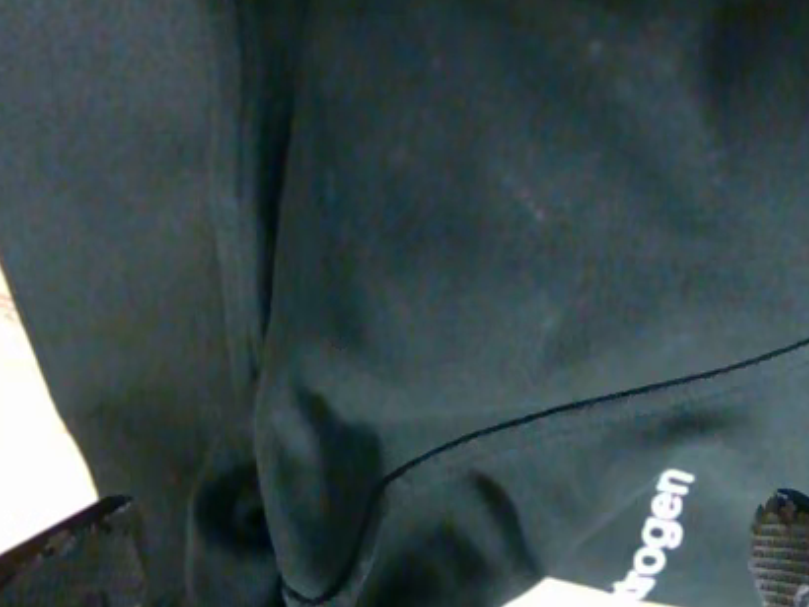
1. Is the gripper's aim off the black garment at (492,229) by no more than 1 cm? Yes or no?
no
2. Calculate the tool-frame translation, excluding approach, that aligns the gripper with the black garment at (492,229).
1.0 cm to the right / 2.1 cm up
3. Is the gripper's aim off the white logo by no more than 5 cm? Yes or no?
no
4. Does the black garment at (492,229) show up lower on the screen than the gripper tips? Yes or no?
no
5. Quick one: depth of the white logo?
about 18.5 cm
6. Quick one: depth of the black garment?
about 15.0 cm
